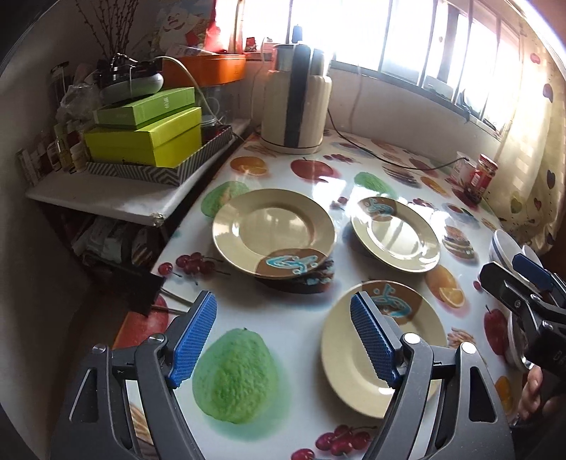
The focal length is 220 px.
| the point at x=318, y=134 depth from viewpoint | 43 centimetres |
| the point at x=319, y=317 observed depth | 20 centimetres |
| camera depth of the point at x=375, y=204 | 32 centimetres |
